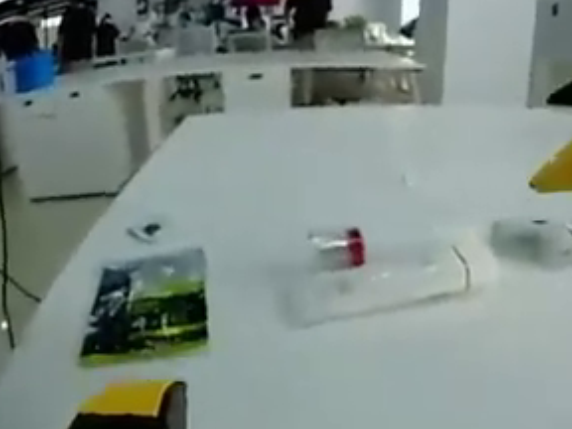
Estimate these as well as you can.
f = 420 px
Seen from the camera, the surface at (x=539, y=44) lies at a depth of 264 cm.
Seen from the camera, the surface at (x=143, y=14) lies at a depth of 529 cm.
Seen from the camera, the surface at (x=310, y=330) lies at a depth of 39 cm.
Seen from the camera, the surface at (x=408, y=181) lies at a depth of 79 cm.
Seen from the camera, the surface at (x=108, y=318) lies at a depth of 42 cm.
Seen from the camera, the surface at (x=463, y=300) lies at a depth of 41 cm.
